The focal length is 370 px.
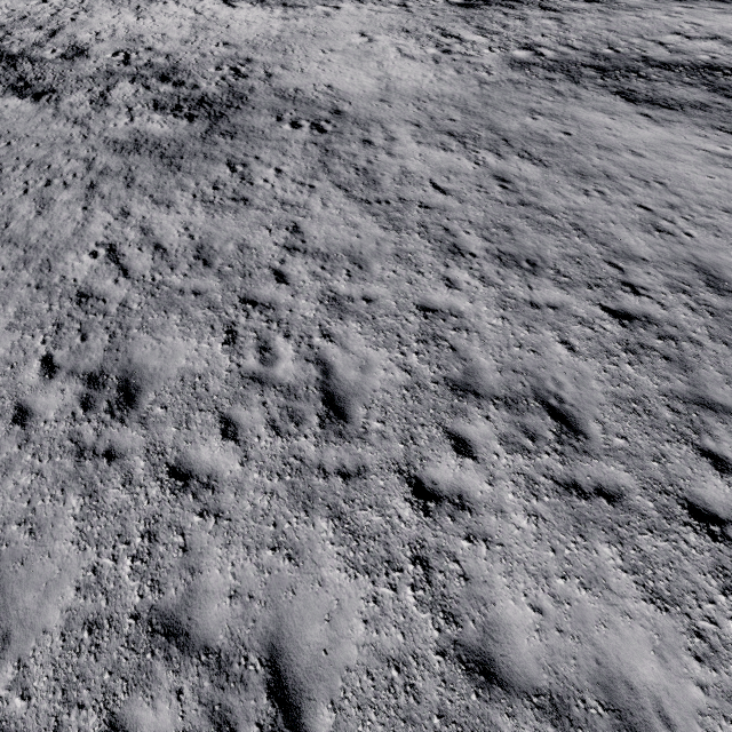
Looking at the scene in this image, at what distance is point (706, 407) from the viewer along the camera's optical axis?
652cm

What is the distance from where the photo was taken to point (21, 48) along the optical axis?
73.7 ft

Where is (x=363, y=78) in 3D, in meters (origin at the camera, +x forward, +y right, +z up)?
(17.20, -0.13, 13.52)

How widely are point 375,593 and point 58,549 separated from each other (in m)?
4.82

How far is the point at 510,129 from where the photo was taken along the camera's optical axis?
43.9 ft

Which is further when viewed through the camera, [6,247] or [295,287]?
[6,247]

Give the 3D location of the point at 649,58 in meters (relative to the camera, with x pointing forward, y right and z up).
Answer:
(17.28, 13.37, 14.50)

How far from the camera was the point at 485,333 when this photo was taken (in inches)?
304

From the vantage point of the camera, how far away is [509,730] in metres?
4.21

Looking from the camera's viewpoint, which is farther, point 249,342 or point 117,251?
point 117,251

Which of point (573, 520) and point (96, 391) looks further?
point (96, 391)

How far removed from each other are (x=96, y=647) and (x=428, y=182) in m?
12.8

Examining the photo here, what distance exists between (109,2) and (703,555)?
4770 cm

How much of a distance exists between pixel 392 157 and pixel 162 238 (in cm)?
783

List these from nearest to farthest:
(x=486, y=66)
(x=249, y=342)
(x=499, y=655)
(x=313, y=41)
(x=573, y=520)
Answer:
1. (x=499, y=655)
2. (x=573, y=520)
3. (x=249, y=342)
4. (x=486, y=66)
5. (x=313, y=41)

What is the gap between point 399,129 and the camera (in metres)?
13.8

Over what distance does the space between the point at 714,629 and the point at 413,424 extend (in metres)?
4.67

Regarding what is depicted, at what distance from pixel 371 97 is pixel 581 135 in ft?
28.2

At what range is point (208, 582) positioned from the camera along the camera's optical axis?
205 inches

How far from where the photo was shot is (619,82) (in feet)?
51.4

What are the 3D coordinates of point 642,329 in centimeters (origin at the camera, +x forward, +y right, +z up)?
(762, 575, 75)

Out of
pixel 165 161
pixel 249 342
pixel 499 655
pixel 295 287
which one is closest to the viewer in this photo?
pixel 499 655

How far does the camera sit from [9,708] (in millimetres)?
4484
